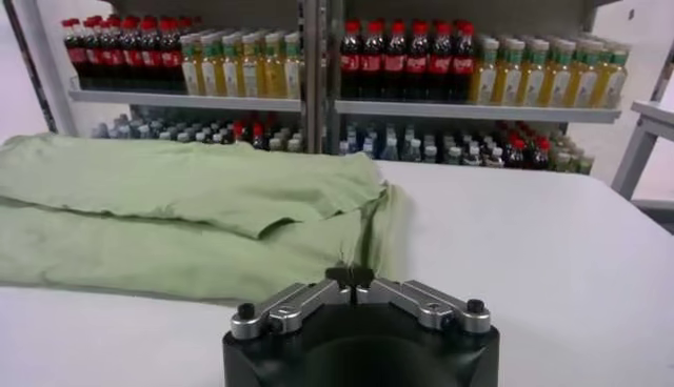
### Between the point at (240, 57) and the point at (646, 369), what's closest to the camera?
the point at (646, 369)

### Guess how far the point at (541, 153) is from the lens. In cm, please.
around 113.0 centimeters

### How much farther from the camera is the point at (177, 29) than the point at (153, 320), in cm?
around 95.1 centimeters

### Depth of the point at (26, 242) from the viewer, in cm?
around 29.3 centimeters

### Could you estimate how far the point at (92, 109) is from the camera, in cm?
around 194.5 centimeters

